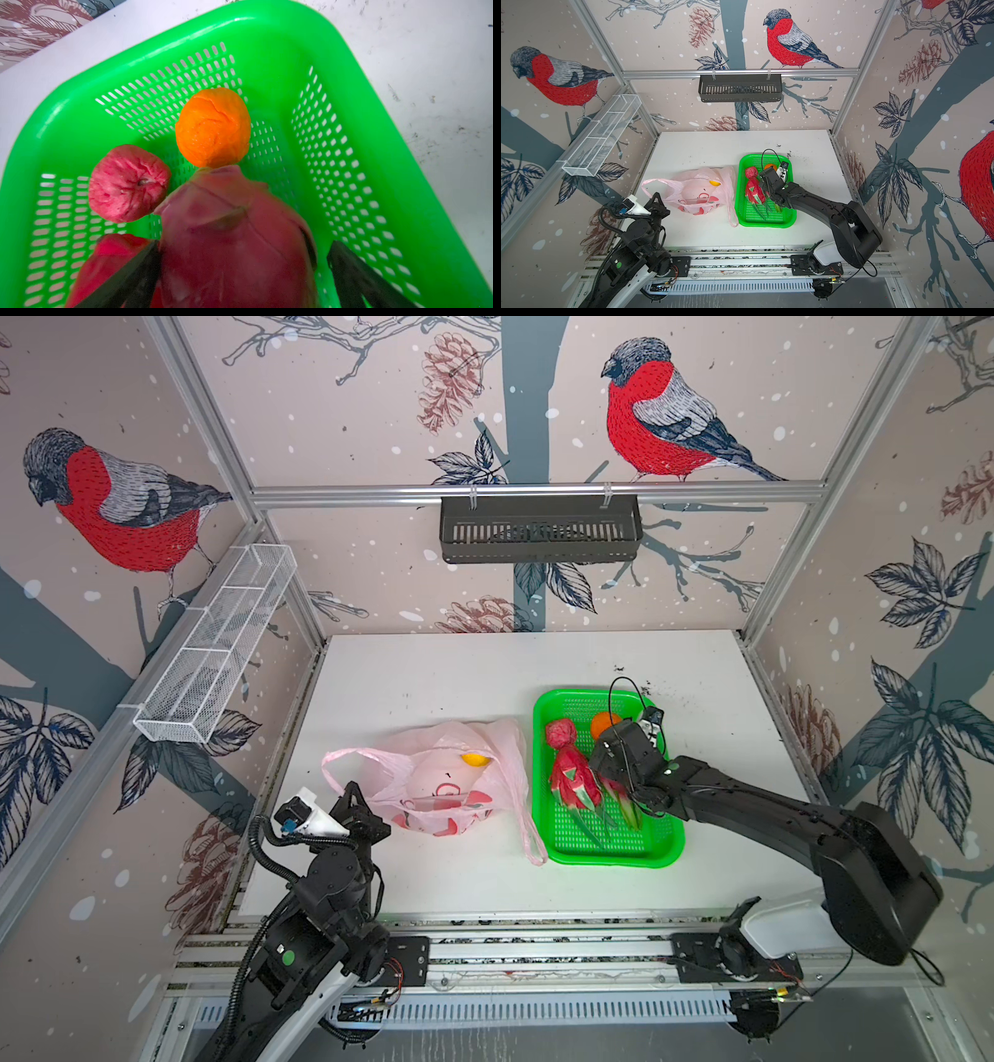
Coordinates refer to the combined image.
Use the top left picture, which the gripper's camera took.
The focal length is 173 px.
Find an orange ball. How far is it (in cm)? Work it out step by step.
Pixel: (213, 125)
Edge pixels: (175, 133), (250, 124)
Size in pixels = √((250 − 175)² + (133 − 124)²) = 76 px
Real size ≈ 6.5 cm
Distance from the camera = focal length × real size / size in pixels = 173 × 6.5 / 76 = 14.8 cm
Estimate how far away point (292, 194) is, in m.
0.175
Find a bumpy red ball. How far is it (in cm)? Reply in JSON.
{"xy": [127, 184], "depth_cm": 15.4}
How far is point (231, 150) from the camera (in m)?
0.145
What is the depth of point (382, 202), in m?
0.090
